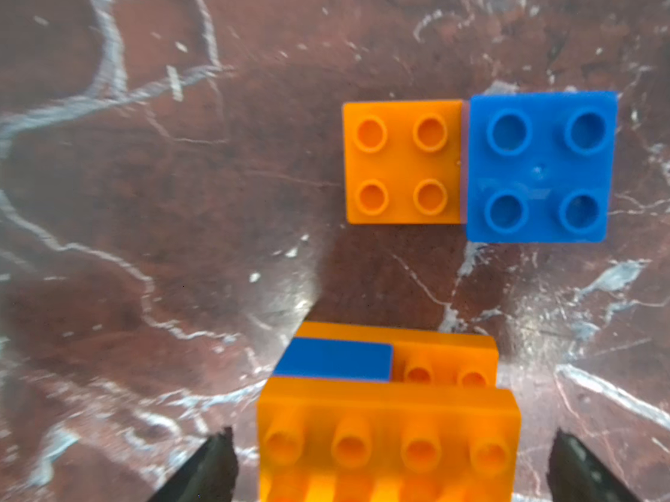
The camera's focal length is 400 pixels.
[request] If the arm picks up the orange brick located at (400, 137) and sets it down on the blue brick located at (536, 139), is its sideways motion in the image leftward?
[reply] No.
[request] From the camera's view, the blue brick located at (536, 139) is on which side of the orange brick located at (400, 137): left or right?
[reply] Right.
